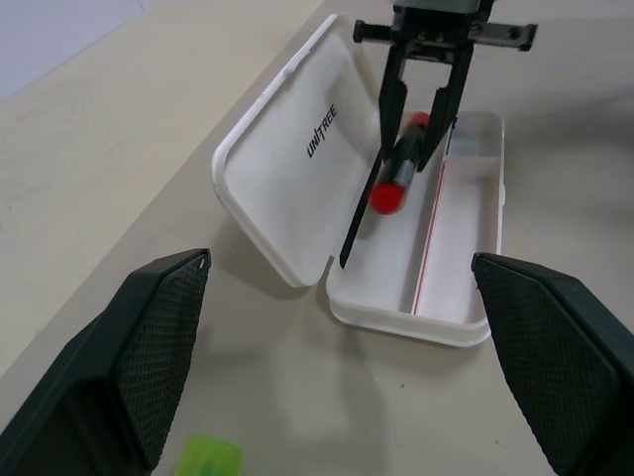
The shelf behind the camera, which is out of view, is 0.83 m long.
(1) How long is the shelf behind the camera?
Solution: 0.83 m long
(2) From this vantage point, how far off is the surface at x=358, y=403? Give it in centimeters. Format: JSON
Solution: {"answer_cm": 18.0}
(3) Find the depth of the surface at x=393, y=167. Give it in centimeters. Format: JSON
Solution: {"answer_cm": 22.9}
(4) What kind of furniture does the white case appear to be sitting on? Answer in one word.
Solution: Table
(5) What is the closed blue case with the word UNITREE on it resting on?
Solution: The case with UNITREE on it is white and open, not blue and closed, and it rests on a pale tabletop.
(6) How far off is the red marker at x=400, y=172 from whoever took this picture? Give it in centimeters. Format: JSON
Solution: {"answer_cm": 22.6}
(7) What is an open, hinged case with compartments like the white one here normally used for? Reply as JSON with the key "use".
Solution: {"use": "storing and carrying small items such as pens"}
